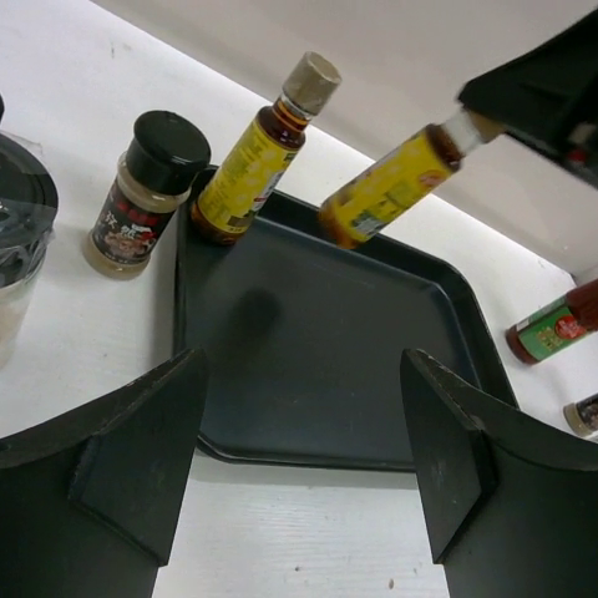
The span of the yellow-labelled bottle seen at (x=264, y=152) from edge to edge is 3.7 cm.
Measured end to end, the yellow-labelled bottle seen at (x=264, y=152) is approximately 15.2 cm.
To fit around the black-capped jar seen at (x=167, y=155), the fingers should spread 3.5 cm.
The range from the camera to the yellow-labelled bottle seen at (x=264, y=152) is 31.8 cm.
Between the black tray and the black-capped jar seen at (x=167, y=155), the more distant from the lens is the black tray.
